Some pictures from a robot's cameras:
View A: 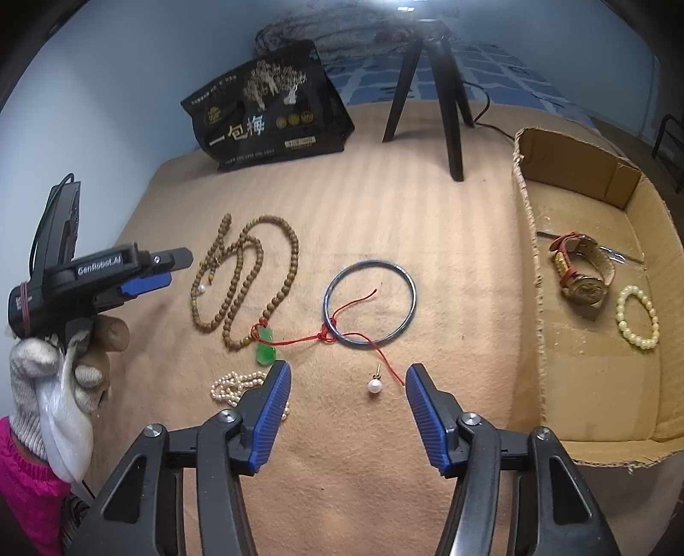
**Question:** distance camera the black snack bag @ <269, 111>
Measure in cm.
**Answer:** 28.2 cm

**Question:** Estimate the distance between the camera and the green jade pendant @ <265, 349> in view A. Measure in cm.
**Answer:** 20.0 cm

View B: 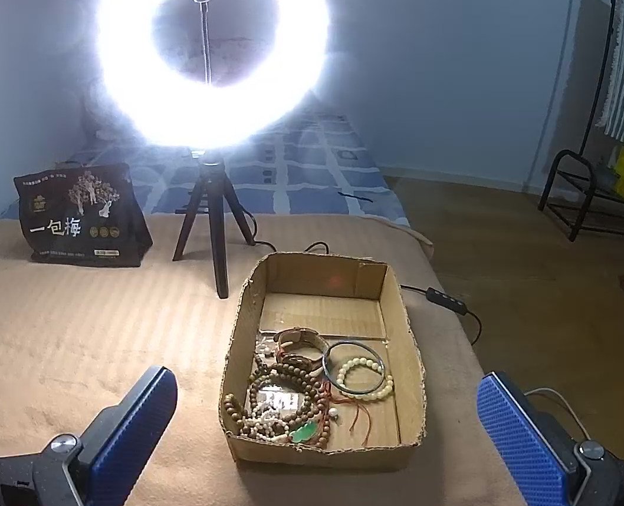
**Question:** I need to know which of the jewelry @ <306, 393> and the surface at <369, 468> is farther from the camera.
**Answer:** the jewelry @ <306, 393>

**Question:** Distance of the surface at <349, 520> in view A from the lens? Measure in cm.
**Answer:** 12.6 cm

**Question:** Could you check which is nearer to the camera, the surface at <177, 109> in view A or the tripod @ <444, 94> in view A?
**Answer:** the tripod @ <444, 94> in view A

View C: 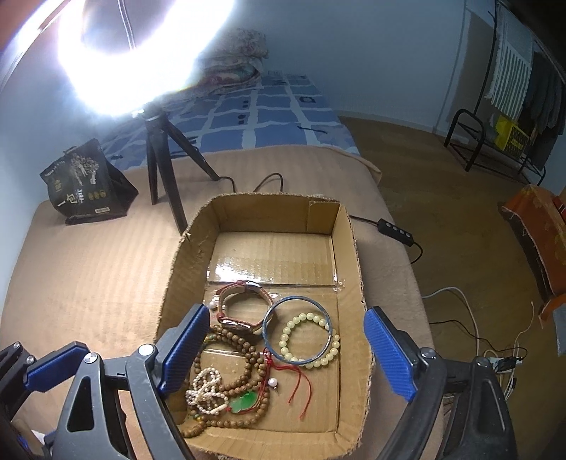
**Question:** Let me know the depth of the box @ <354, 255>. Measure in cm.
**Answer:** 20.4 cm

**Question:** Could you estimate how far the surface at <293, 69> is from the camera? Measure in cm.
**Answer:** 107.4 cm

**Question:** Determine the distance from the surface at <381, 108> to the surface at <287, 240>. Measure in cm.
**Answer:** 162.4 cm

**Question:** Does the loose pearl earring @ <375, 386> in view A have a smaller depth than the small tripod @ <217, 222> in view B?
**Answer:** yes

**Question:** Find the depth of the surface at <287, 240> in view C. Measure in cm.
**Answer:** 28.3 cm

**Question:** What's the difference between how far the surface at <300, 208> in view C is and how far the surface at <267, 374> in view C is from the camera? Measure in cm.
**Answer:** 7.7 cm

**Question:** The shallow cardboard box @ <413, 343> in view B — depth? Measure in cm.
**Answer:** 34.7 cm

